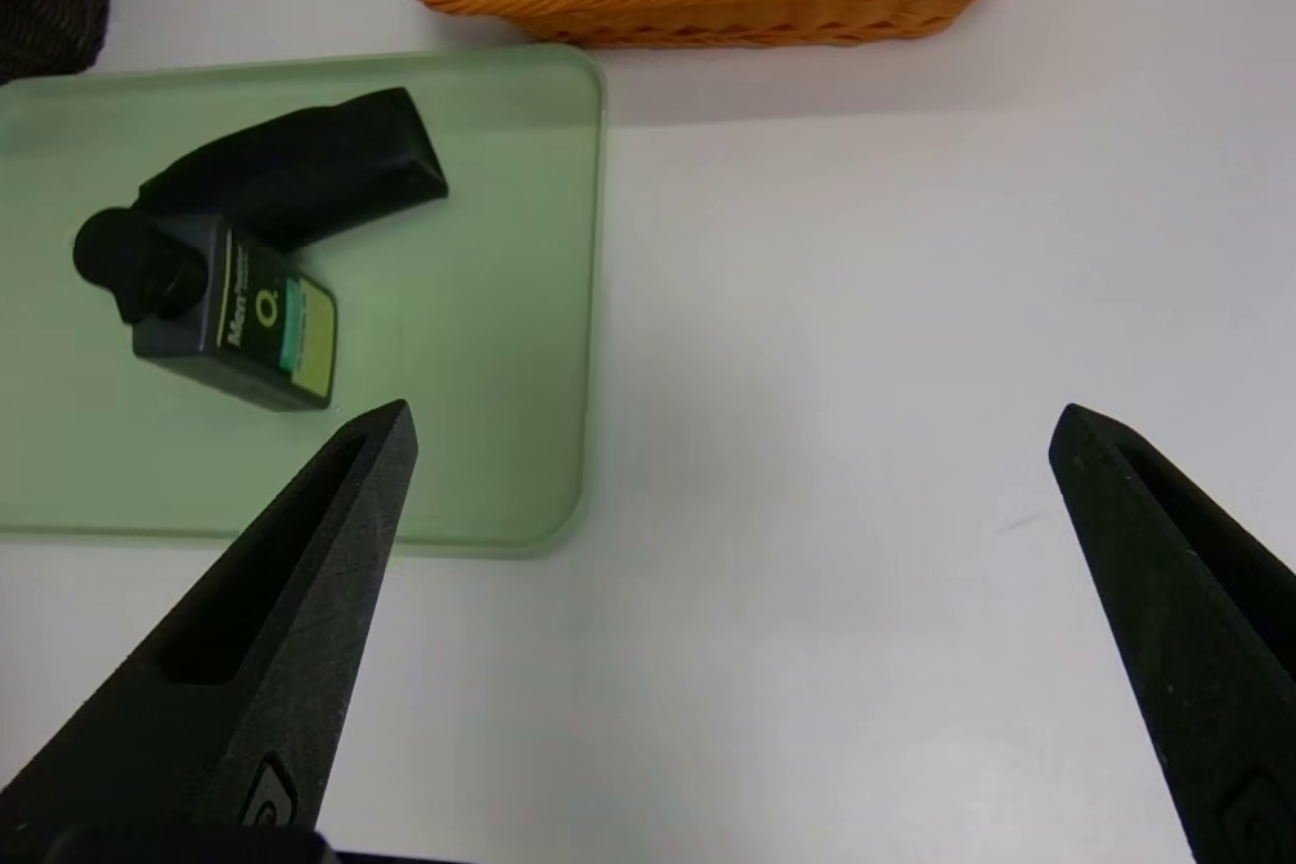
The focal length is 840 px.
Before the grasp: does the bottle fit within a 4 inches grip aperture? Return a boolean.
True
What distance is the bottle from the camera at? Reply in plain English.
Estimated at 13.7 inches.
